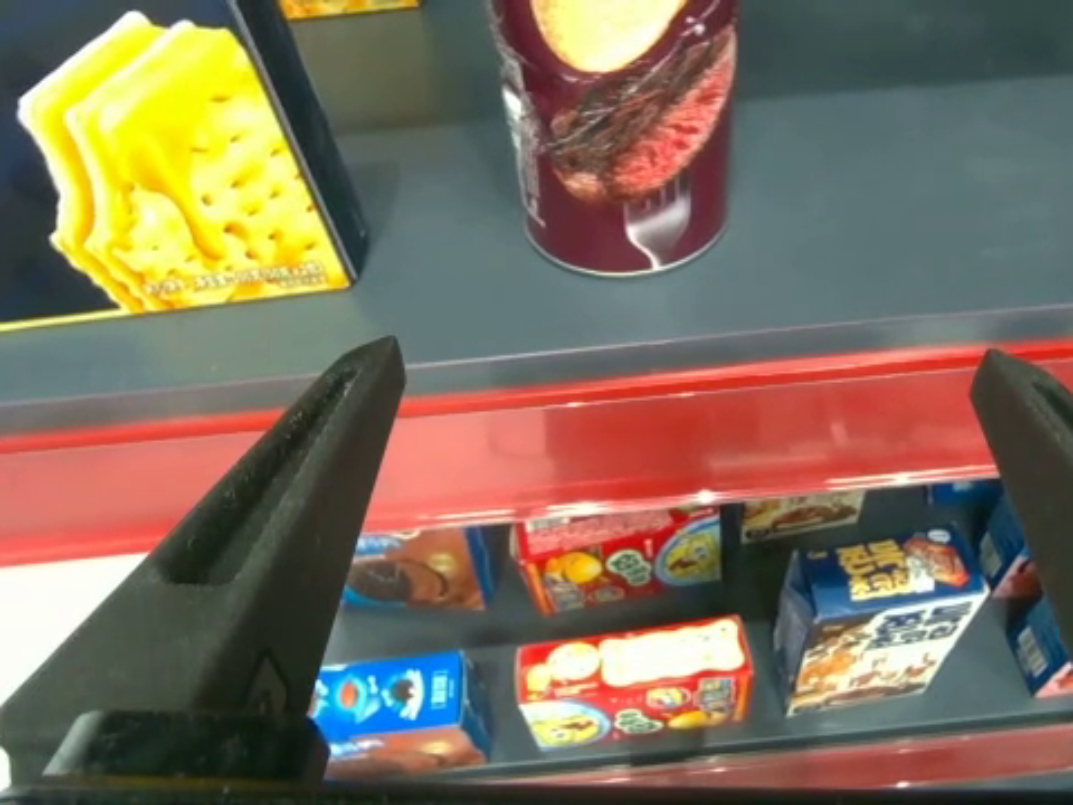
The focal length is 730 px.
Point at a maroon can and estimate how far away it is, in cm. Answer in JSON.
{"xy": [618, 65], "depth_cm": 17.2}
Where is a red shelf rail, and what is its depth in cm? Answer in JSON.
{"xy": [743, 432], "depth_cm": 20.2}
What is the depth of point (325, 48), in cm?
32.9
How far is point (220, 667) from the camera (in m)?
0.071
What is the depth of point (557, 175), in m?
0.199
